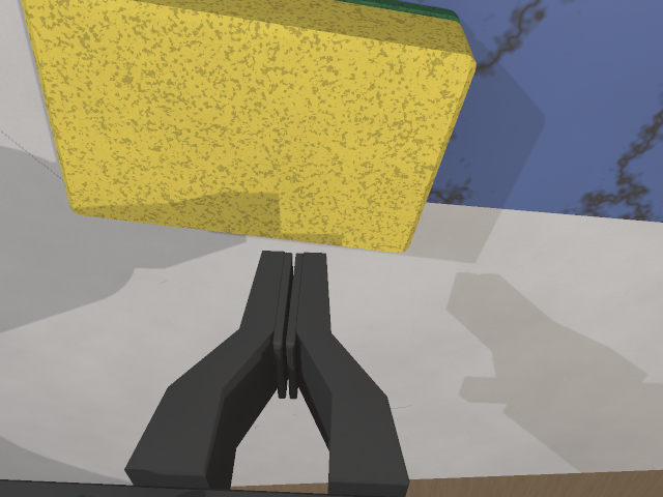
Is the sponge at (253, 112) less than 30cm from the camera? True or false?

true

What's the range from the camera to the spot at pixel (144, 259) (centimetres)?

21.7cm

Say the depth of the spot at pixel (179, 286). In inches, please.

9.0in

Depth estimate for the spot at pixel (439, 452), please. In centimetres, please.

34.2cm

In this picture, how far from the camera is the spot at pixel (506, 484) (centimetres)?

235.9cm

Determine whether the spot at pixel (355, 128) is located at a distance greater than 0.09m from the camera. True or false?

true

